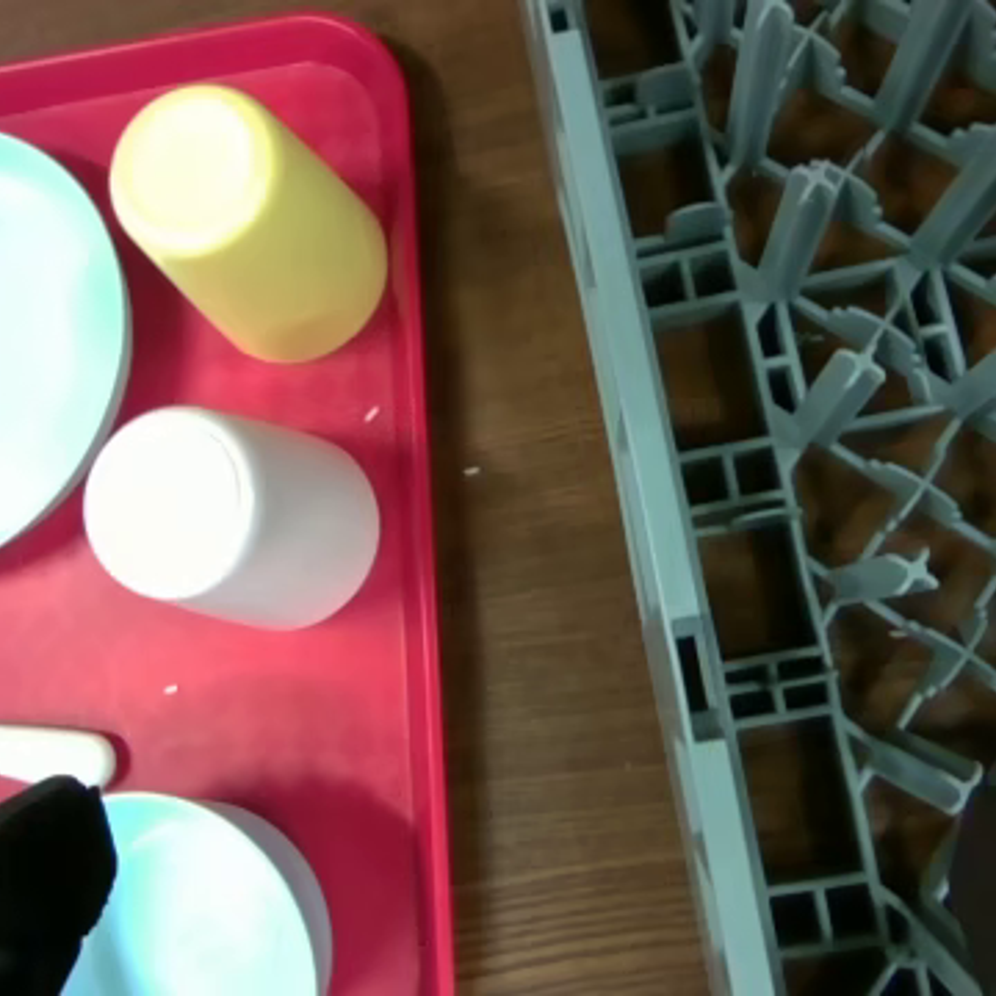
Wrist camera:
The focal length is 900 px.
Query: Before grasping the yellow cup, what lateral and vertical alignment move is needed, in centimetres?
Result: 8.5 cm left, 3.7 cm up
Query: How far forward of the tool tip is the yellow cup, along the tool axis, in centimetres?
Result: approximately 20.4 cm
